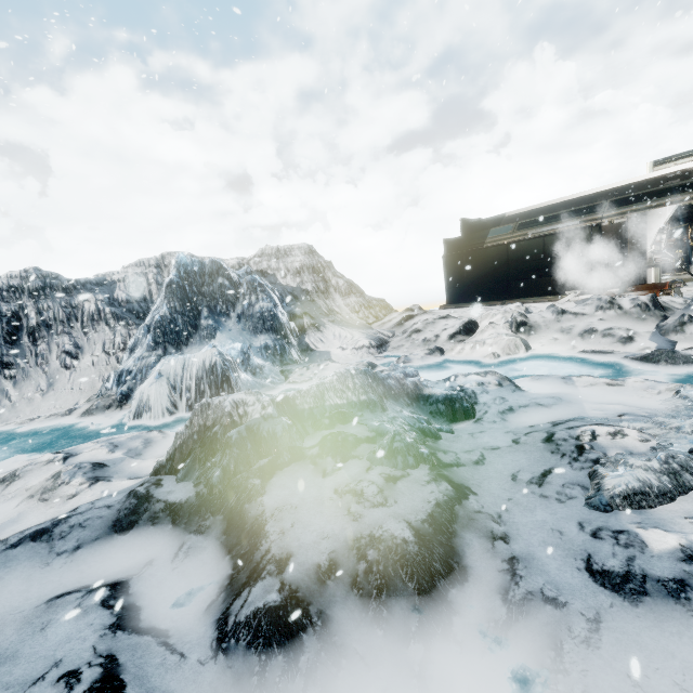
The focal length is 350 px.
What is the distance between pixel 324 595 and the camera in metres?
2.75

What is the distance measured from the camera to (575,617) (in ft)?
7.79

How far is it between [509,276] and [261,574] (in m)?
16.9

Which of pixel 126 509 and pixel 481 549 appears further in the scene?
pixel 126 509

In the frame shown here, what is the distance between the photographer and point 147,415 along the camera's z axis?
28.5ft

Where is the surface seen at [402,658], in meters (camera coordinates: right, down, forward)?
(0.38, 2.14, 2.38)

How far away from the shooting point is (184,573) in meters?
3.35

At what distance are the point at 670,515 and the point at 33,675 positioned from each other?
199 inches

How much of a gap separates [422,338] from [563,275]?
7.19m

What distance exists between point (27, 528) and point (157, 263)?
1673 centimetres

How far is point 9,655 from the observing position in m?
2.61

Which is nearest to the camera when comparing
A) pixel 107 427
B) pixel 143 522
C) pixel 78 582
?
pixel 78 582

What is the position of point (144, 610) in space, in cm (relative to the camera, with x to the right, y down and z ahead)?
(-172, 225, 296)

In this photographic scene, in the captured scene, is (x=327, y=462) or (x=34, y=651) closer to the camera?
(x=34, y=651)

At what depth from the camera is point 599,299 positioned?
10852mm

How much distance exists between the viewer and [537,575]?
8.84ft

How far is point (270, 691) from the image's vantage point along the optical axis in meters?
2.26

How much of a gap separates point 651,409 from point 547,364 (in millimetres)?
4383

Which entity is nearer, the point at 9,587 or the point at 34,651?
the point at 34,651

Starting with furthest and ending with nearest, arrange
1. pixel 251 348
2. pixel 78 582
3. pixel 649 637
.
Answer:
pixel 251 348, pixel 78 582, pixel 649 637

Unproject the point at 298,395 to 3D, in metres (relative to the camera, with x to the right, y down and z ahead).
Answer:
(-0.75, 0.77, 5.39)

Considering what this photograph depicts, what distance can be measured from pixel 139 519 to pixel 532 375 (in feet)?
27.4

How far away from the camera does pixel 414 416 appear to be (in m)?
5.57
